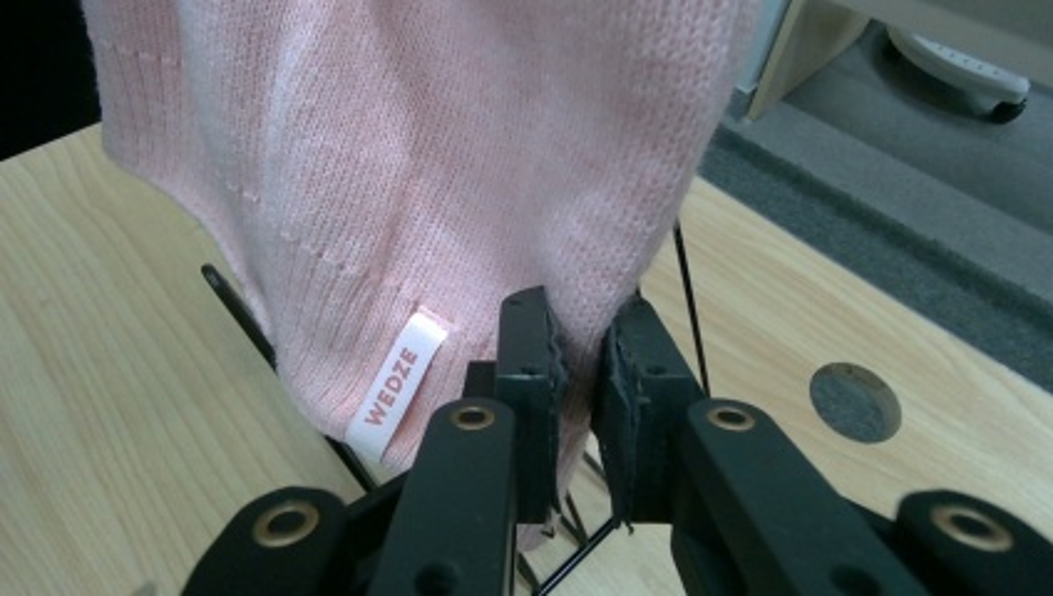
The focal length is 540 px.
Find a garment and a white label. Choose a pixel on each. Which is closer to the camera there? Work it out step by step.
Garment: pixel (425, 155), depth ≈ 12.1 cm
White label: pixel (393, 391), depth ≈ 14.9 cm
Depths: 12.1 < 14.9
Closer to the camera: garment
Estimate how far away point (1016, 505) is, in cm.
27.3
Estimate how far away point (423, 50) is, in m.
0.107
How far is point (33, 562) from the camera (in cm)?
25.6
